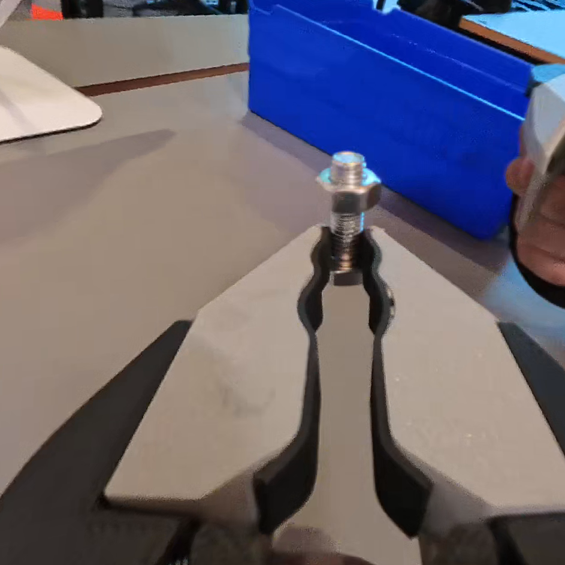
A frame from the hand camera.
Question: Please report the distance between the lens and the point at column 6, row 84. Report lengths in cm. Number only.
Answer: 40.9

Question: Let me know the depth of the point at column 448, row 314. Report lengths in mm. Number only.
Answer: 93

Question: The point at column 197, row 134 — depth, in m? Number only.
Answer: 0.420

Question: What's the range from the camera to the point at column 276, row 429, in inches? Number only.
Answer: 2.9

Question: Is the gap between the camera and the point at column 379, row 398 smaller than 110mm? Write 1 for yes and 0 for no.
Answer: 1

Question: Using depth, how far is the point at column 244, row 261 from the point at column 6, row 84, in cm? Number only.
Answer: 26.0

